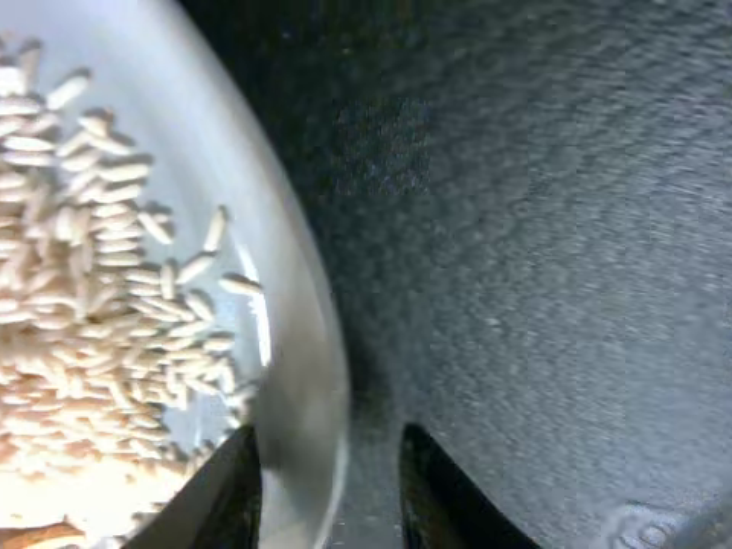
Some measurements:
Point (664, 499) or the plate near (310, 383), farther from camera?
Of point (664, 499) and the plate near (310, 383), the camera is farther from point (664, 499).
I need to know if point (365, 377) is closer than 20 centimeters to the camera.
yes
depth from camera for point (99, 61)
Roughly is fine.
From where the picture was taken, point (99, 61) is about 7 centimeters away.
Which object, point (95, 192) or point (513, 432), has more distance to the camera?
As for point (95, 192) and point (513, 432), the farther away is point (513, 432).
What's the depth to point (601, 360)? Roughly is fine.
The depth of point (601, 360) is 10 centimeters.
